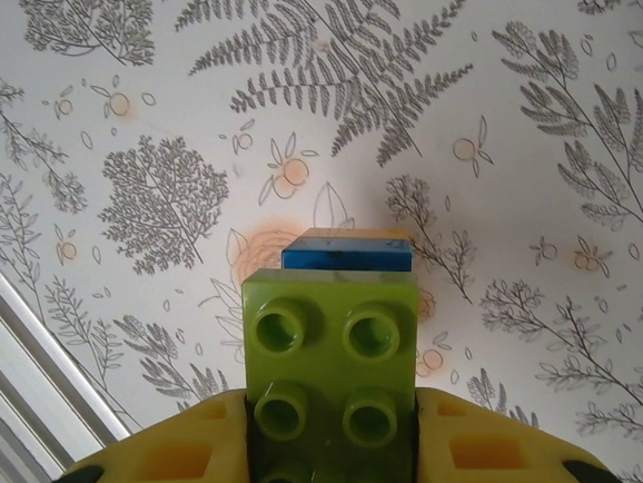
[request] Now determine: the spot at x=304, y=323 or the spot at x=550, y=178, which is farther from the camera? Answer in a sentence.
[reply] My answer is the spot at x=550, y=178.
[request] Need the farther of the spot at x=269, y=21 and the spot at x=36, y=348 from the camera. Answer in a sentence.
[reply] The spot at x=36, y=348 is farther.
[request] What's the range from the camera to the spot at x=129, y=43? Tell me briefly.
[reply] Somewhere near 18.0 cm.
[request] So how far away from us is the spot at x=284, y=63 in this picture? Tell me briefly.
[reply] 17.2 cm or so.
